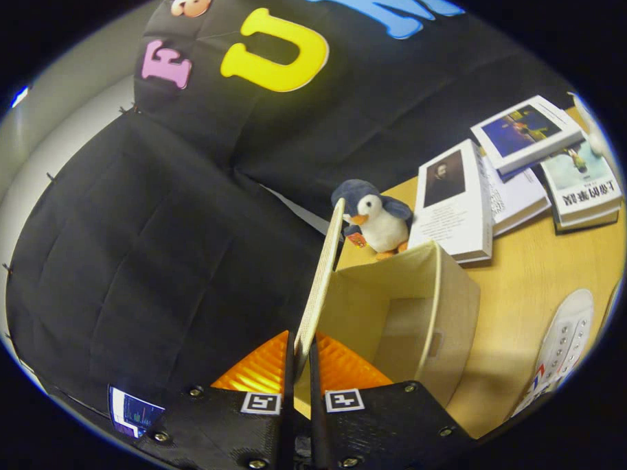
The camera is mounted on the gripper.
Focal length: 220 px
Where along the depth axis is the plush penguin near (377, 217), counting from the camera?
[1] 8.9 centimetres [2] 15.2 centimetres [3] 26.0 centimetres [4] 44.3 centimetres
4
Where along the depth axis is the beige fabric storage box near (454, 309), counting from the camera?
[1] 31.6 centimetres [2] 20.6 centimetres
2
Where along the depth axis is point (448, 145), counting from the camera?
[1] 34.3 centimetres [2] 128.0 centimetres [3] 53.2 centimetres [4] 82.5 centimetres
3
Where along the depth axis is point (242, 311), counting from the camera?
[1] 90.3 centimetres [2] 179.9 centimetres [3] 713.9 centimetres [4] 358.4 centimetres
1
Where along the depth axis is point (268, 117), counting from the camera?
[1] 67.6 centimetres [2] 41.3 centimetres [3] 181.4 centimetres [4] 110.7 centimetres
1
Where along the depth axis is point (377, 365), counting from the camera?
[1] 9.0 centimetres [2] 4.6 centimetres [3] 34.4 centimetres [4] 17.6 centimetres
3
